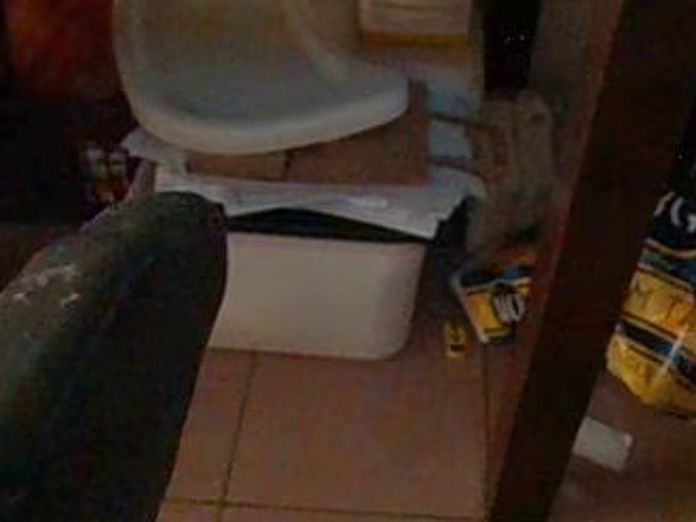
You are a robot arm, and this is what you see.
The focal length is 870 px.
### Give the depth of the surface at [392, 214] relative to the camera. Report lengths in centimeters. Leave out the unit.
84.7

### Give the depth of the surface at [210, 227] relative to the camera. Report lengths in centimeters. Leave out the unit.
10.3

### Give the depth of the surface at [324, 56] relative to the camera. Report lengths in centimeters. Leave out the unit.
92.6

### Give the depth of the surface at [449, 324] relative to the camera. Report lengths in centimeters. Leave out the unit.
103.8

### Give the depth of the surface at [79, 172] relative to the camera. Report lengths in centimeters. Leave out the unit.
107.1

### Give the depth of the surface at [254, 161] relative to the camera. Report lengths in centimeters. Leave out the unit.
86.1

